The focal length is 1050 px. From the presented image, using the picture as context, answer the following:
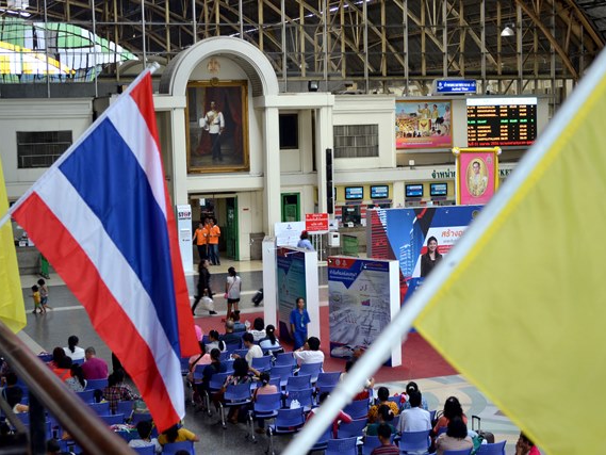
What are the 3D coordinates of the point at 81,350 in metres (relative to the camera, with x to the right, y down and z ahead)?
(-3.58, 1.98, 17.02)

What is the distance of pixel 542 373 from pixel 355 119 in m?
32.2

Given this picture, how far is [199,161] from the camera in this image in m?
33.4

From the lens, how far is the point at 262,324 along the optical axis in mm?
17846

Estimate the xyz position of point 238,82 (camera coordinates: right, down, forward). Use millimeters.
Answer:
(-2080, -4637, 33693)

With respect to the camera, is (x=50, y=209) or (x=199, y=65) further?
(x=199, y=65)

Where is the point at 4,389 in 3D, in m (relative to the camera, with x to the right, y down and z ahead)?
(-3.38, 1.83, 11.93)

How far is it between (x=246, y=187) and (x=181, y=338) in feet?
83.0

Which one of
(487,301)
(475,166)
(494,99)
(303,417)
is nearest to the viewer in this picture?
(487,301)

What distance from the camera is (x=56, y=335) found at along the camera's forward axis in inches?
863

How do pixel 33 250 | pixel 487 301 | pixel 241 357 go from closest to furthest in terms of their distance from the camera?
pixel 487 301, pixel 241 357, pixel 33 250

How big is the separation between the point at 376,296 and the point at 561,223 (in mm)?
15612

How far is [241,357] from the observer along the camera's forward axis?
1608 centimetres

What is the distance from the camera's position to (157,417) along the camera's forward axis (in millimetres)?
7936

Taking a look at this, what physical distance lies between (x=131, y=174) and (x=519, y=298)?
542cm

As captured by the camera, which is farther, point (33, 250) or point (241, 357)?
point (33, 250)

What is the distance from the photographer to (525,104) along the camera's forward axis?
37449 mm

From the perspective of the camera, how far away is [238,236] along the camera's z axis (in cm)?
3432

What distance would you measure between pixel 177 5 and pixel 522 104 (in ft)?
42.9

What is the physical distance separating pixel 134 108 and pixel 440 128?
29.5m

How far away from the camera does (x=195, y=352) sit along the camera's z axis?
27.6 ft

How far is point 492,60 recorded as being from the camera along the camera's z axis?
1628 inches

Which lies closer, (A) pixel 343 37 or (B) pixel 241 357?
(B) pixel 241 357
